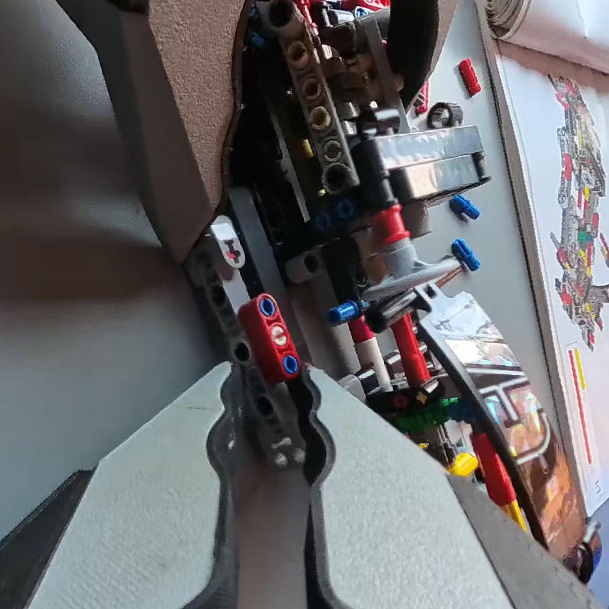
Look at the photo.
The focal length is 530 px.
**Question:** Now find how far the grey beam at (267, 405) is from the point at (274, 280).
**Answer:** I get 3.7 centimeters.

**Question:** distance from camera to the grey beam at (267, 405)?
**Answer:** 14.7 centimeters or so.

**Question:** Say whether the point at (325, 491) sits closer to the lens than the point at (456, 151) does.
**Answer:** Yes

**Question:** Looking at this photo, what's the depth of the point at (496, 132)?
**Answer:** About 29.6 centimeters.

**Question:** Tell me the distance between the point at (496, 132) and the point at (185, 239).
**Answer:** I get 21.2 centimeters.

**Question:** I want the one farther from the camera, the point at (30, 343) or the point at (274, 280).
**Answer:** Farther: the point at (274, 280)

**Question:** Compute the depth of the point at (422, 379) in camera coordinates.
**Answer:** 14.8 centimeters from the camera.

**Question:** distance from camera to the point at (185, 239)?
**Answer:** Around 13.7 centimeters.

